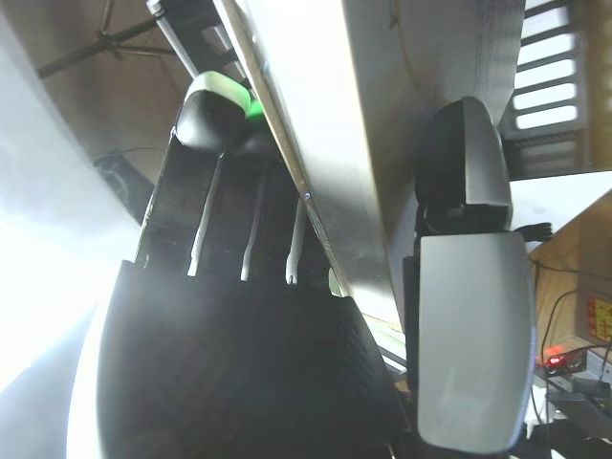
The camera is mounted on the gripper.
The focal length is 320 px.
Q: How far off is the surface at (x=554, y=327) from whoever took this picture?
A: Roughly 672 mm from the viewpoint.
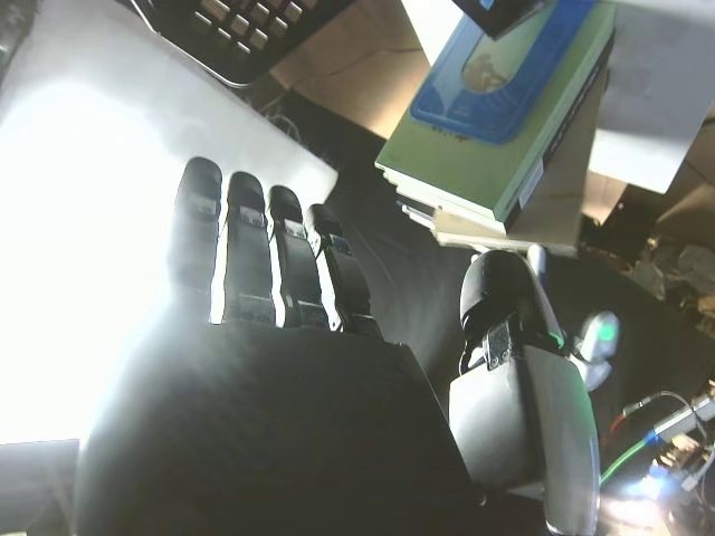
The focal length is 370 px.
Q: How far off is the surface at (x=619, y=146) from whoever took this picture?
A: Roughly 576 mm from the viewpoint.
